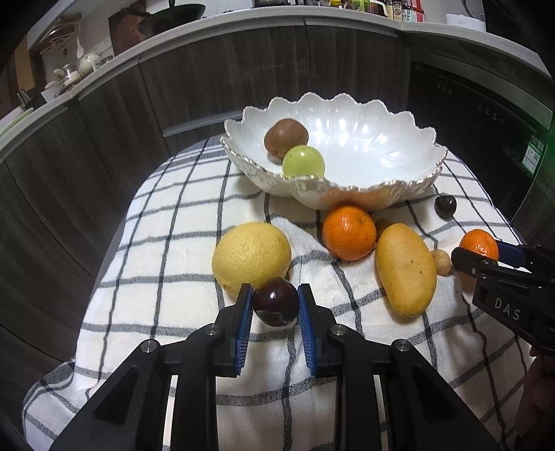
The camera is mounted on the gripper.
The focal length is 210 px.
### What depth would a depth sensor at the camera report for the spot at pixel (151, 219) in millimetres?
247 mm

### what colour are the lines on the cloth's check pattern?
Dark grey or black

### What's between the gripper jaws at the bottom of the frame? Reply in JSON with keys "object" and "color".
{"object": "small round fruit-like item", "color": "dark purple-brown"}

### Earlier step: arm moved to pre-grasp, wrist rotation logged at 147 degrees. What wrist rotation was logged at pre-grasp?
147 degrees

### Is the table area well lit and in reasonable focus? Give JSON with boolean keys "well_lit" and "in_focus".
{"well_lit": true, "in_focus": true}

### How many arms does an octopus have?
An octopus has eight arms.

